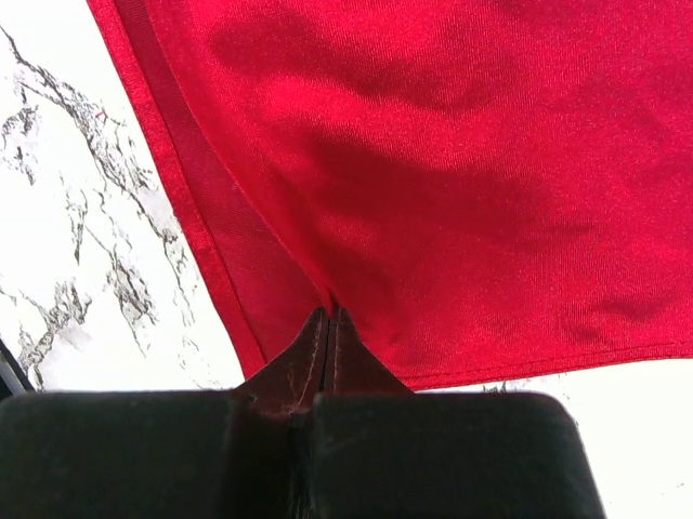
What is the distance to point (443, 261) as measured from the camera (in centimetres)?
14.6

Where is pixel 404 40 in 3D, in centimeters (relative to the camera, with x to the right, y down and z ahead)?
(1.5, -6.2, 11.9)

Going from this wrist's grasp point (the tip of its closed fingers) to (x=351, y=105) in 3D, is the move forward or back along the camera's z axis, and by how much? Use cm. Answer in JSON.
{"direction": "back", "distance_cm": 2.2}

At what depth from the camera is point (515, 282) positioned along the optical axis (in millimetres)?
147

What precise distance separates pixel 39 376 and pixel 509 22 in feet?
0.71

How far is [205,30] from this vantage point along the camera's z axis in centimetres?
12.2

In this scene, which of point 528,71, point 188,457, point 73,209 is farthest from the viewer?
point 73,209

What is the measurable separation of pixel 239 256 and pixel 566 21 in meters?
0.12

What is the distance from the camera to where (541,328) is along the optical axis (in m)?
0.15

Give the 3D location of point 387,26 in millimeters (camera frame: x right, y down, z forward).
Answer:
(10, -66, 118)

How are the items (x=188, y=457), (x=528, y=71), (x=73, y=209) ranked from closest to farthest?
(x=188, y=457) < (x=528, y=71) < (x=73, y=209)

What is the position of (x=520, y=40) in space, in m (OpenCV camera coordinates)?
(0.048, -0.063, 0.119)

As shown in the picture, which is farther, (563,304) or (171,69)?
(563,304)

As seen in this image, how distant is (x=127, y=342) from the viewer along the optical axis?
0.546 ft

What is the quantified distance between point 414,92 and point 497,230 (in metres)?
0.05

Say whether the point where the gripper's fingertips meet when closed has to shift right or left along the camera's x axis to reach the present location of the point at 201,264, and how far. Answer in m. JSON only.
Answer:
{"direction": "left", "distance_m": 0.046}

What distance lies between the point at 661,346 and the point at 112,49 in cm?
20.9

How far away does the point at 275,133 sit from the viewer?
0.13 m

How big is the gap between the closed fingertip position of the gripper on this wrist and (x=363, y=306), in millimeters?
13

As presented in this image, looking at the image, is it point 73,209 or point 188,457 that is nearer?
point 188,457

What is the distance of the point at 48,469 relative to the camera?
1.20 inches

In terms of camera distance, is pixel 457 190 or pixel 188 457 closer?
pixel 188 457

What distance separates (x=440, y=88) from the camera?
12.4cm

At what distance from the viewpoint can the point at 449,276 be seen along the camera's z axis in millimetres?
148

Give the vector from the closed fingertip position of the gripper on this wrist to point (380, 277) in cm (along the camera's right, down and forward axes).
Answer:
(1.7, -1.4, 0.0)

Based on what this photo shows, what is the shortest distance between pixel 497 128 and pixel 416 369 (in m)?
0.09
